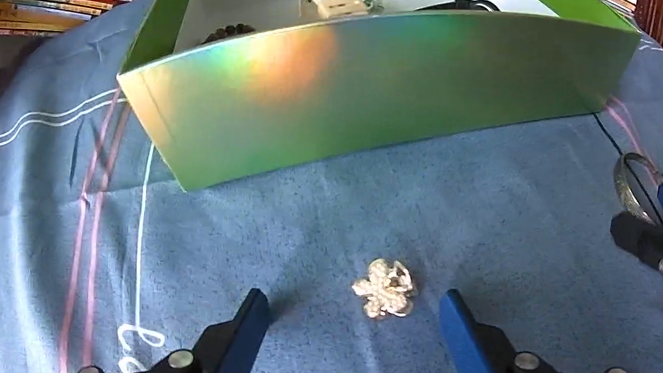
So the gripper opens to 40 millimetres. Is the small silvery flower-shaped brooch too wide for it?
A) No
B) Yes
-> A)
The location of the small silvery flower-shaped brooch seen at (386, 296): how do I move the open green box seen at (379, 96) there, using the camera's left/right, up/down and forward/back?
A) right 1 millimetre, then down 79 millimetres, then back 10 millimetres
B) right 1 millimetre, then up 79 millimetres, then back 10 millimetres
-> A)
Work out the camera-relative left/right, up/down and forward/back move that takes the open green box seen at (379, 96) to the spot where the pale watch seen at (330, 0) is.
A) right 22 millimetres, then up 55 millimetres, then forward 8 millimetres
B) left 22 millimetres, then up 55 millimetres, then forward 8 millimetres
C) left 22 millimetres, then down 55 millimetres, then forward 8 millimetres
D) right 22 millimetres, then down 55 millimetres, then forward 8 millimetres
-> B)
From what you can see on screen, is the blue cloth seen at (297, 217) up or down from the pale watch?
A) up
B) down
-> B)
